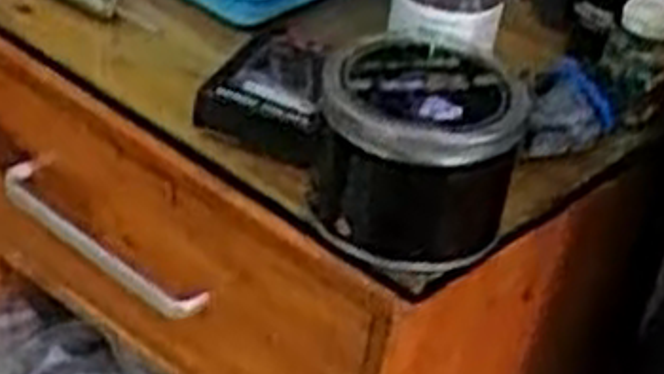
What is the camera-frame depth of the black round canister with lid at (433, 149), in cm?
95.1
